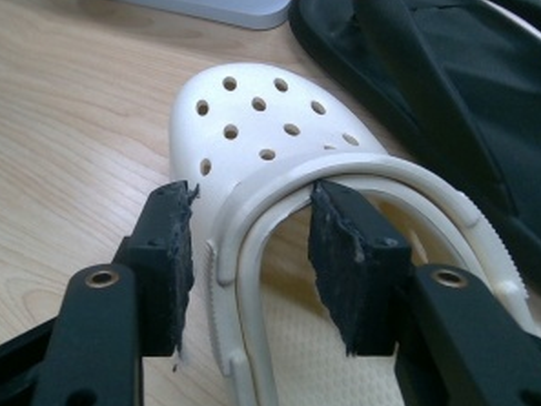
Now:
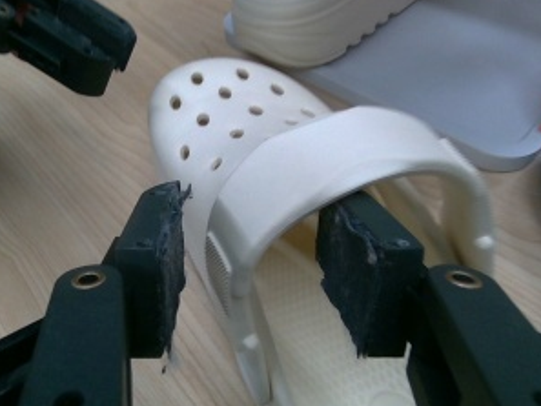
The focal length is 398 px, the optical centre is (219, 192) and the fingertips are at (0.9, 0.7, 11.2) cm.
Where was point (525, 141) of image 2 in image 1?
[276, 2]
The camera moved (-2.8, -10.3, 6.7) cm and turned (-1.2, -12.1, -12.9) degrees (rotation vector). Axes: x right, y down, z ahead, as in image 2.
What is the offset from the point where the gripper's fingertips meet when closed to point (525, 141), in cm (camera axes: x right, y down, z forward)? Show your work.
Same point in image 1: (276, 2)
Lens distortion: small
With the camera's turn undone = (276, 2) rotated by (1.2, 12.1, 12.9) degrees = (413, 7)
Shift in y = 7 - 141 = -134 px
Pixels from centre = 7 - 192 = -185 px
Depth = (focal length × move down - pixels from centre × move ahead) / shift = (398 × (-10.3) - (-185) × 6.7) / (-134) = (-4099.4 - (-1239.5)) / (-134) = -2859.9 / (-134) = 21.3 cm
Right of the camera ≈ 16.6 cm
Down from the camera ≈ -2.8 cm
From the fingertips = (right, down, depth) - fingertips = (16.6, -2.8, 21.3) - (0.9, 0.7, 11.2) = (15.7, -3.5, 10.1) cm
If I closed now, would that point be between the fingertips? no
